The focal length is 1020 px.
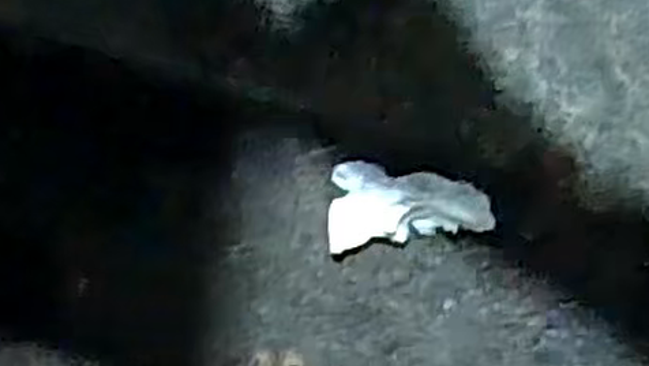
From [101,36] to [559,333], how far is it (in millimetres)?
287

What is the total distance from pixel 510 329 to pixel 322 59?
171mm

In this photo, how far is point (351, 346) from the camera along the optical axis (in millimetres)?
539

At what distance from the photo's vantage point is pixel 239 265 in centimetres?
54.4

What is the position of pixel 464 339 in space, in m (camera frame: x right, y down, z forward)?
(0.073, 0.081, 0.535)

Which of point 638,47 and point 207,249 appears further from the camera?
point 207,249

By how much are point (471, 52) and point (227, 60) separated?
128mm

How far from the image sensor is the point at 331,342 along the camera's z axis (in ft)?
1.769

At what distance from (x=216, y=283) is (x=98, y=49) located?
140 millimetres

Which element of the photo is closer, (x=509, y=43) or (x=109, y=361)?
(x=509, y=43)

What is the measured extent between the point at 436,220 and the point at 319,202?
0.063 meters

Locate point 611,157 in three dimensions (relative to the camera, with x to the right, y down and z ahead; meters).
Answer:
(0.144, -0.013, 0.510)

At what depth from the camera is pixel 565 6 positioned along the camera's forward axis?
1.635ft

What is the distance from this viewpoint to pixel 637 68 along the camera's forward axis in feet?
1.641

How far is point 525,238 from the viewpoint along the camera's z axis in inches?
20.61

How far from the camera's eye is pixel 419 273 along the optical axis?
0.534 meters

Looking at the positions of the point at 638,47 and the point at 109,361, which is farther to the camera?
the point at 109,361

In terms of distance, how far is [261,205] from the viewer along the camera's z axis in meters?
0.541

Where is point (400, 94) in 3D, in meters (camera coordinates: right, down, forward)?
(0.039, -0.045, 0.524)

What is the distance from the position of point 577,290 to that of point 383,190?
11.0cm

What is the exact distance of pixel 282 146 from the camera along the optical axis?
53.6cm
